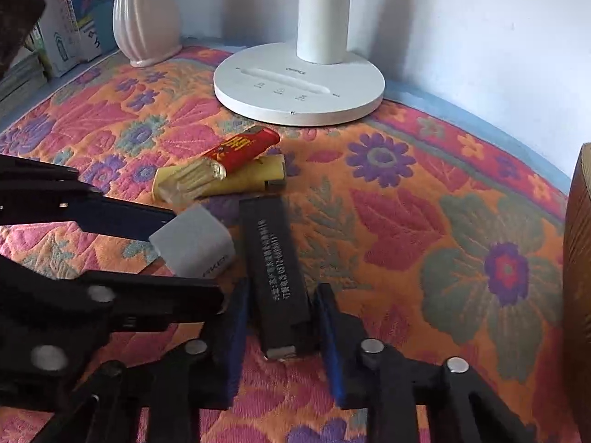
If the camera pans right, will the pink vase drift toward the middle of the frame? Answer: no
A guess about which side of the pink vase the black lighter is on turned out correct. Which side was guessed, right or left? Answer: right
